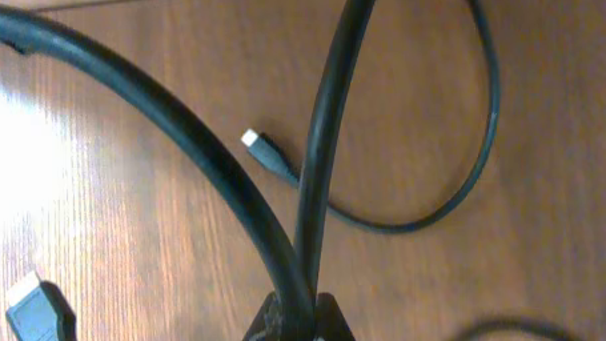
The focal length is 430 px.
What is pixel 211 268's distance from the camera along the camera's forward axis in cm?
26.4

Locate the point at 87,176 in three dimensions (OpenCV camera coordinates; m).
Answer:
(-0.134, 0.004, 0.270)

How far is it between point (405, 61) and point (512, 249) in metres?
0.140

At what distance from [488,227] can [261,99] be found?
167 mm

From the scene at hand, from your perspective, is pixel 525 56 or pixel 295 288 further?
pixel 525 56

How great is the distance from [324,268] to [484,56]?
0.178 m

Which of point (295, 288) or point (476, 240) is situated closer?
point (295, 288)

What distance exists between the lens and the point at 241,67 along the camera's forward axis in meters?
0.284

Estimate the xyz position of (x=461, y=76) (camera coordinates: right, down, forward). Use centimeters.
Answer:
(10.7, -6.3, 28.9)

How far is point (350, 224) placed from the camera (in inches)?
10.67

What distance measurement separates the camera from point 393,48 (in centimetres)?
29.0

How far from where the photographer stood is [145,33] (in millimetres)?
285

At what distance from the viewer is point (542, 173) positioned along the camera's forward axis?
281 mm

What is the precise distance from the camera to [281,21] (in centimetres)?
29.0

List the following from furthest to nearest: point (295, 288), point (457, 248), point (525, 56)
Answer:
1. point (525, 56)
2. point (457, 248)
3. point (295, 288)

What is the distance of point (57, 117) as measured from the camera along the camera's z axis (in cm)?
27.5

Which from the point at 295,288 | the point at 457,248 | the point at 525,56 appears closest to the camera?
the point at 295,288

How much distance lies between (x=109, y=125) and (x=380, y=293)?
200 mm

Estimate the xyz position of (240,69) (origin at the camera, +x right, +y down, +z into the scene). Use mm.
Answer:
(-41, -66, 284)

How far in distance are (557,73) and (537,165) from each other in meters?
0.067

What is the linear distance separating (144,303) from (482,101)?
0.250 meters

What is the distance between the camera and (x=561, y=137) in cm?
28.5
